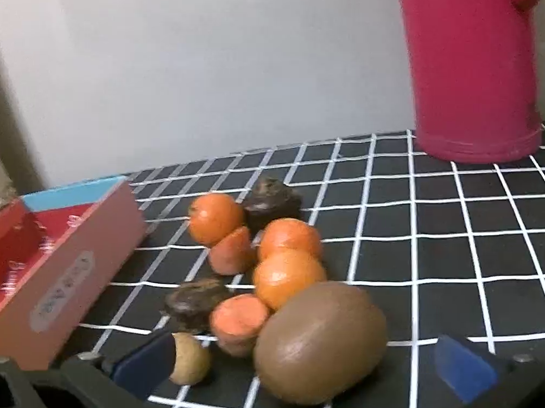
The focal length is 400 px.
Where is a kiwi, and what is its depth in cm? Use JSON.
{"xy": [327, 338], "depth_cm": 15.7}
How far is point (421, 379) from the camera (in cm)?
17.2
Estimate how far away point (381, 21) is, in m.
0.390
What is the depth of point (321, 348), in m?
0.156
